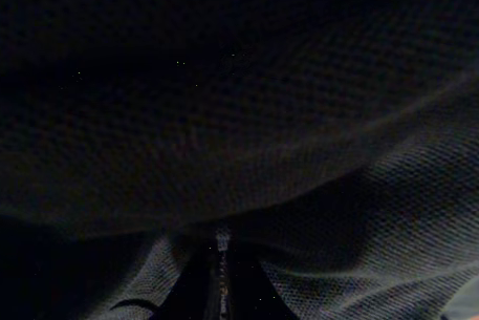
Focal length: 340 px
The side of the gripper that the fabric at pixel (148, 98) is on is the left.
Judging by the wrist camera, the tool tip reaches alignment with the fabric at pixel (148, 98) by moving up.
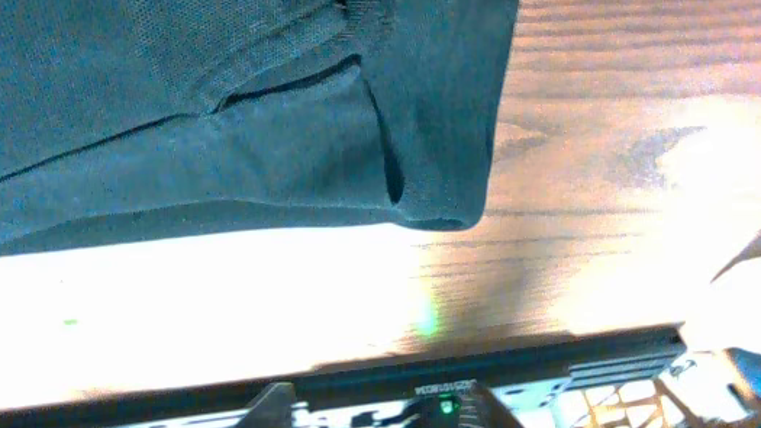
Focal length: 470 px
The side of the gripper that the black garment at pixel (144, 113) is on is the left.
Judging by the wrist camera, the tool tip reaches alignment with the black garment at pixel (144, 113) by moving up.
